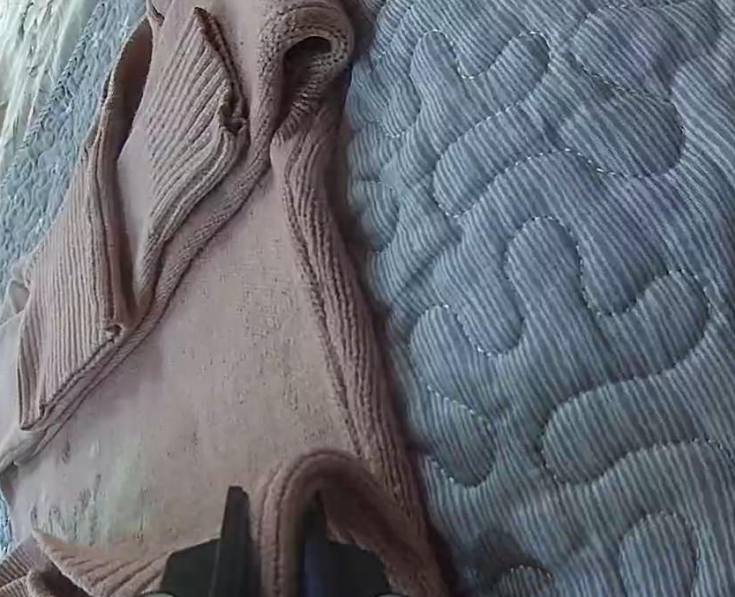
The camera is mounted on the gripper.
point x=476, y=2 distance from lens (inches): 5.1
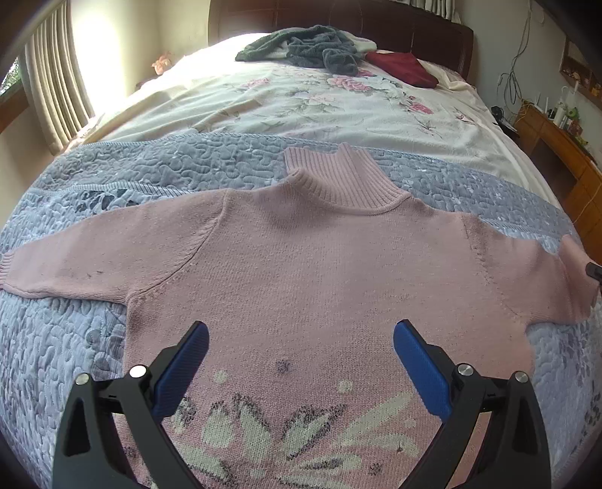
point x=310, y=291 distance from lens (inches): 8.9
